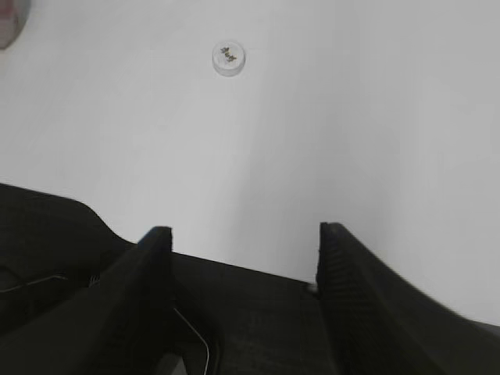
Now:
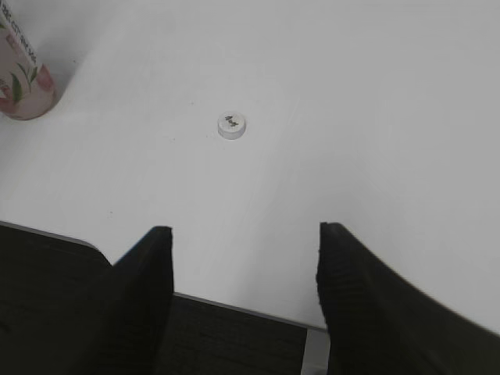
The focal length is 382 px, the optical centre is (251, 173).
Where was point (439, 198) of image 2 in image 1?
[460, 147]
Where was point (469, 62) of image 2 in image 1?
out of view
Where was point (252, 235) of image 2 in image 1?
[254, 192]
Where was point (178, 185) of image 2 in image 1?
[171, 135]
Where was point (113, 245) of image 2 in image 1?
[107, 204]
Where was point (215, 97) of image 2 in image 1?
[207, 19]
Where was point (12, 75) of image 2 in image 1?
out of view
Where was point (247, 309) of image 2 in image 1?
[249, 269]
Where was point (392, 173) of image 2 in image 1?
[411, 118]
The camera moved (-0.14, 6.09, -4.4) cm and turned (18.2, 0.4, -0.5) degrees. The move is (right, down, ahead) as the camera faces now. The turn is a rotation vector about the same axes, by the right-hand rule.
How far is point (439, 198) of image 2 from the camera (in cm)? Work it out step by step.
Same point in image 1: (460, 147)
Lens distortion: small
Corrected for the turn = (460, 147) rotated by (-18.2, -0.4, 0.5) degrees = (462, 272)
Shift in y = 272 - 198 = 74 px
Pixels from centre = 272 - 173 = 99 px
Depth = (focal length · move down - pixels from centre · move ahead) / shift = (382 · 6.09 - 99 · (-4.4)) / 74 = (2326.38 - (-435.6)) / 74 = 2761.98 / 74 = 37.3 cm
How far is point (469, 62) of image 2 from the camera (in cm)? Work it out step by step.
Same point in image 1: out of view, so can't triangulate
Depth by eye ≈ 45.6 cm
